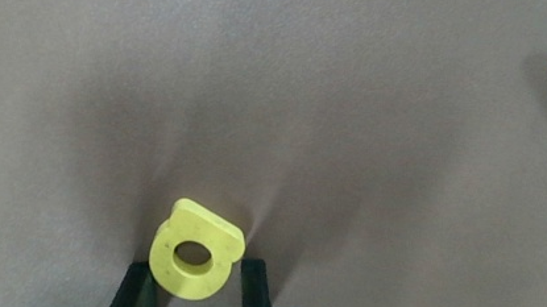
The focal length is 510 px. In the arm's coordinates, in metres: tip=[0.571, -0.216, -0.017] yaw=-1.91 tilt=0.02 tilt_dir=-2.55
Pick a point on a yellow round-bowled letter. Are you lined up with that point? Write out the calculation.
Yellow round-bowled letter: pixel (195, 252)
Where the gripper would land: (198, 289)
Gap right in the picture ≈ 0.000 m
Gap up in the picture ≈ 0.016 m
Picture right, in the arm's axes = (cos(yaw), sin(yaw)) = (cos(-1.91), sin(-1.91)) = (-0.333, -0.943)
Picture up, in the arm's axes = (-sin(yaw), cos(yaw)) = (0.943, -0.333)
Move = gap right · picture right + gap up · picture up = 0.000 · (-0.333, -0.943) + 0.016 · (0.943, -0.333) = (0.015, -0.005) m
Goal = tip + move = (0.571, -0.216) + (0.015, -0.005) = (0.586, -0.221) m
Length of the move = √(0.015² + (-0.005)²) = 0.016 m
Lined up (within 0.02 m)? 0.016 < 0.02, so yes
